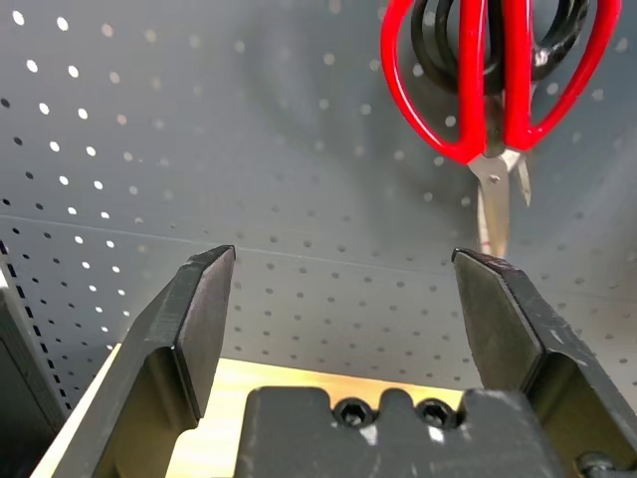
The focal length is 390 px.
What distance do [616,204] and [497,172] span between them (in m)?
0.090

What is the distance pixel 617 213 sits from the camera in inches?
9.39

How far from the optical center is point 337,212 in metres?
0.254

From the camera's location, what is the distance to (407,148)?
0.228m

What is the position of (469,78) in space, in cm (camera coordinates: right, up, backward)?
(6.6, 7.0, -17.0)

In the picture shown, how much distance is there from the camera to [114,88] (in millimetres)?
224

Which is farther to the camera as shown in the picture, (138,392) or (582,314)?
(582,314)

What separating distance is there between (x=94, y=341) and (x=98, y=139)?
188 mm

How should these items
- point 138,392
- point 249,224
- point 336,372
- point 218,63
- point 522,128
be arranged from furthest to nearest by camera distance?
point 336,372 > point 249,224 > point 218,63 > point 522,128 > point 138,392

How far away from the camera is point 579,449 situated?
2.83 inches

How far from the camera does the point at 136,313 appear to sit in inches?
12.49

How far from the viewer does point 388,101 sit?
215mm

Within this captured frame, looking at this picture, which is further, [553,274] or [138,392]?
[553,274]

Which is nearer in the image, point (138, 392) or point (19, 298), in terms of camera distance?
point (138, 392)

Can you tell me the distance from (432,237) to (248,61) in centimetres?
15.4

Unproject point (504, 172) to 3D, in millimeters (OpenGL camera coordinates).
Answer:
(99, 35, -207)

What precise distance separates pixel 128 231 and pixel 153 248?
0.020m

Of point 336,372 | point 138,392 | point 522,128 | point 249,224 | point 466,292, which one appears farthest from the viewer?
point 336,372

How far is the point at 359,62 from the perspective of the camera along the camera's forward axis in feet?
0.676

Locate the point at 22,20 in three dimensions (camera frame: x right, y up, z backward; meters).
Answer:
(-0.157, 0.116, -0.210)

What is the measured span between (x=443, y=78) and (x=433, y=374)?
0.237 metres

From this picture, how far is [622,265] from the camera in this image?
25.8 centimetres

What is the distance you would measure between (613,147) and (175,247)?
0.279 meters
